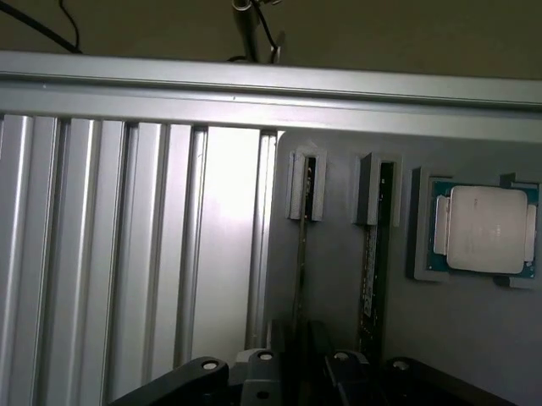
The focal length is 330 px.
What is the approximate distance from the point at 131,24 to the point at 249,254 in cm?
113.9

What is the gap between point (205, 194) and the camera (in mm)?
189

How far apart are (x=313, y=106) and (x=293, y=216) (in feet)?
0.228

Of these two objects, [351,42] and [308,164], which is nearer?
[308,164]

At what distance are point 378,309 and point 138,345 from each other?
132mm

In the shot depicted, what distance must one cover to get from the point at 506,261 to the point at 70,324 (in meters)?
0.235

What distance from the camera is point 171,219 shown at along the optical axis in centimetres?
18.9

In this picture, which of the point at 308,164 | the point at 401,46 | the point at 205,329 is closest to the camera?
the point at 308,164

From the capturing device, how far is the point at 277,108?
189 millimetres

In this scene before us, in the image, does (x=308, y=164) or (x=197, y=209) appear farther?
(x=197, y=209)

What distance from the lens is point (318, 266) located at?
17.8 centimetres

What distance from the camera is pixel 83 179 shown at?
0.191 meters

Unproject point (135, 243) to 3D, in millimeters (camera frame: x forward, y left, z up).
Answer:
(189, 76, -21)

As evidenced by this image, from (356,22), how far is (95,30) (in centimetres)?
83.6

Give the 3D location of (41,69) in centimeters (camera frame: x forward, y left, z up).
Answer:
(19.2, 13.3, 8.0)

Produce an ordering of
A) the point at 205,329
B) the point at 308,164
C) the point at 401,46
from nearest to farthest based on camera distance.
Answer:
the point at 308,164
the point at 205,329
the point at 401,46

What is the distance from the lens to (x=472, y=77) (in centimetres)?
18.7

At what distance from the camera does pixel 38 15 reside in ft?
3.487

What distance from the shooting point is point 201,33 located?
1.043m

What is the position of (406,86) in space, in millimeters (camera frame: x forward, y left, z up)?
(188, -77, 68)

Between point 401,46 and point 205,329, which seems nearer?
point 205,329

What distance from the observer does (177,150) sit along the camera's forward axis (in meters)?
0.191

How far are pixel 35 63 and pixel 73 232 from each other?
101mm
